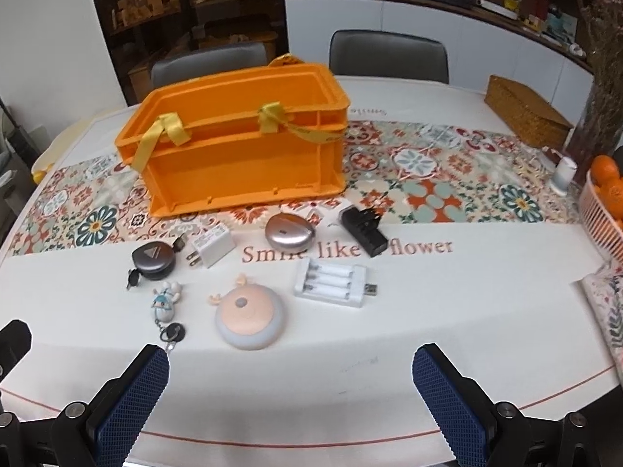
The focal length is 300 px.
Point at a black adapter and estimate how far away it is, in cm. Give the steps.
Position in the image: (363, 229)
Opposite edges: (354, 239), (380, 216)
Span in the image = √((380 − 354)² + (239 − 216)²) = 35 px
Actual span ≈ 4.3 cm
Depth = focal length × actual span ÷ span in the image = 300 × 4.3 ÷ 35 = 36.9 cm
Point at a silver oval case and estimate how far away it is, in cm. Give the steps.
Position in the image: (290, 230)
Opposite edges: (264, 229), (315, 236)
Span in the image = √((315 − 264)² + (236 − 229)²) = 51 px
Actual span ≈ 6.2 cm
Depth = focal length × actual span ÷ span in the image = 300 × 6.2 ÷ 51 = 36.5 cm
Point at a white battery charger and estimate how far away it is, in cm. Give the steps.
Position in the image: (332, 282)
Opposite edges: (297, 277), (365, 287)
Span in the image = √((365 − 297)² + (287 − 277)²) = 69 px
Actual span ≈ 7.5 cm
Depth = focal length × actual span ÷ span in the image = 300 × 7.5 ÷ 69 = 32.6 cm
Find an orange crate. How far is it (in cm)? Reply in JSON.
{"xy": [238, 152], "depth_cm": 35.2}
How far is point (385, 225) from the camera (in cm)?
38.2
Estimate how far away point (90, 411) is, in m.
0.067
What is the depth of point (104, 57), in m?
1.159
